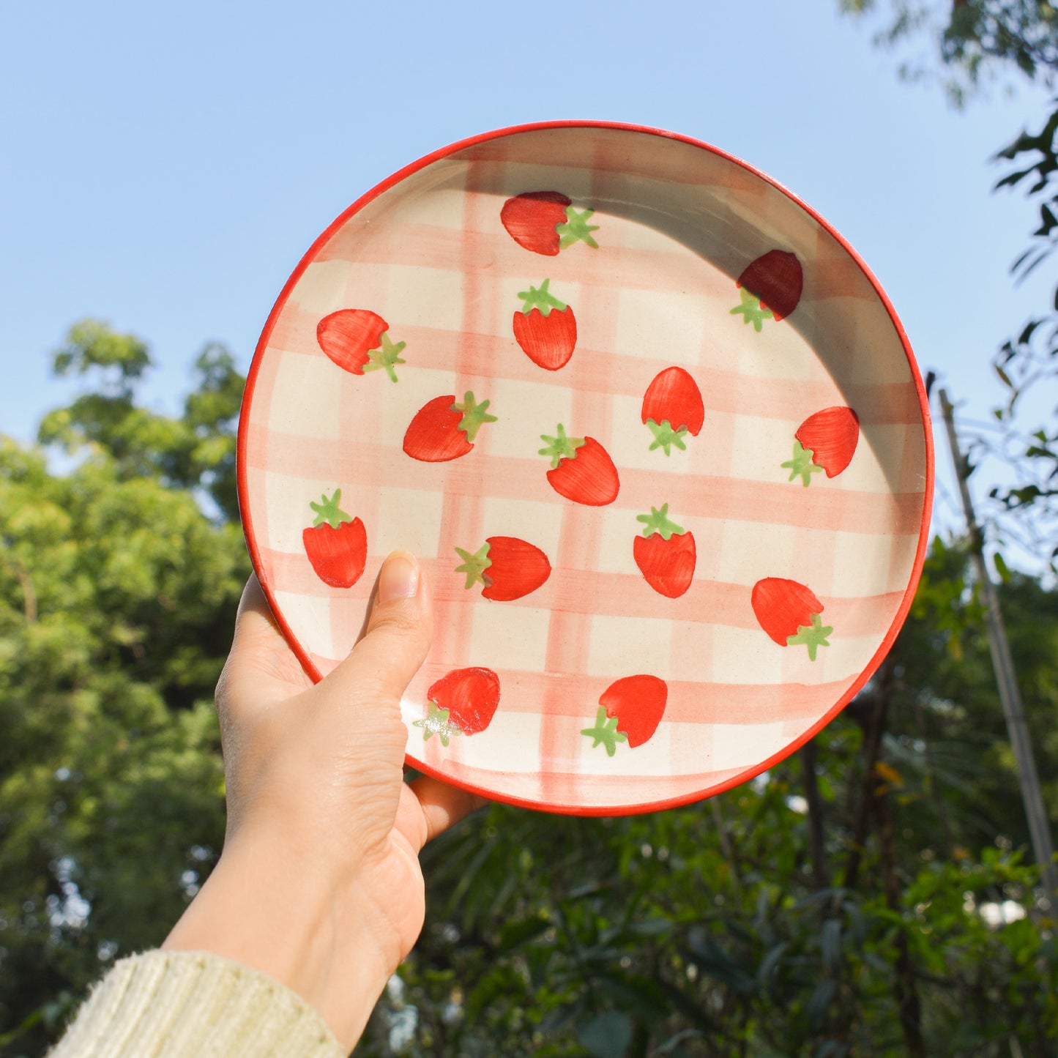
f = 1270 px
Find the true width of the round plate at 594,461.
Around 21 centimeters, I'd say.
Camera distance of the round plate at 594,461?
The depth is 39 centimeters.
